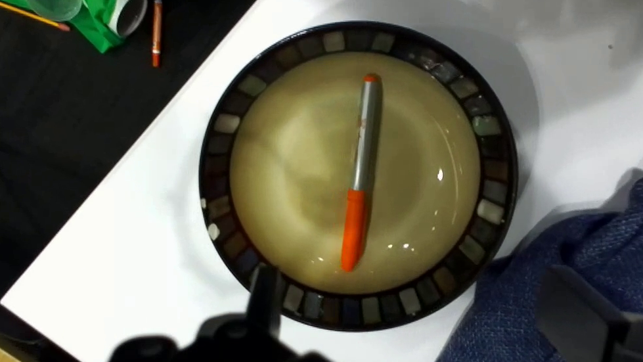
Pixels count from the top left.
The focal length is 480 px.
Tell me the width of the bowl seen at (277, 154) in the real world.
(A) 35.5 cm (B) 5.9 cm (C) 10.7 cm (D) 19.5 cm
D
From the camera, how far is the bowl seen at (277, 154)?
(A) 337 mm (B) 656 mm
A
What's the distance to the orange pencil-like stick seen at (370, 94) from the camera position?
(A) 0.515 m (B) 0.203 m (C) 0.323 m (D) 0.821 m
C
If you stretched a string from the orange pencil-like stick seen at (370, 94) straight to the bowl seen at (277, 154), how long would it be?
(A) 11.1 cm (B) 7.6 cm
B
